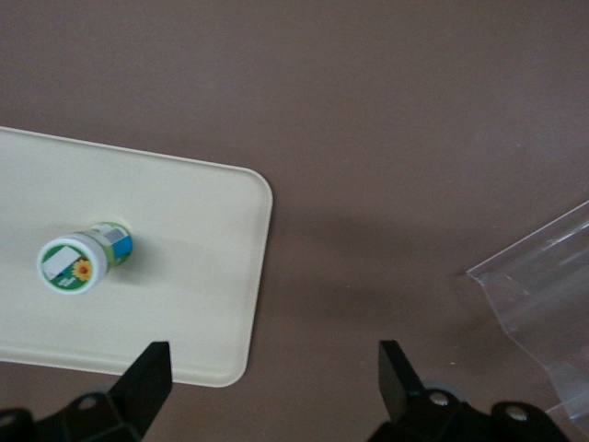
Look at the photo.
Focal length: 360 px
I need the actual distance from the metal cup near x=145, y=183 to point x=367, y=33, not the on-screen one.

not visible

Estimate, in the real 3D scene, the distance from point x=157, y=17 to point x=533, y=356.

roughly 59.7 centimetres

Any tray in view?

yes

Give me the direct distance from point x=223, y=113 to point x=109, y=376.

roughly 34.3 centimetres

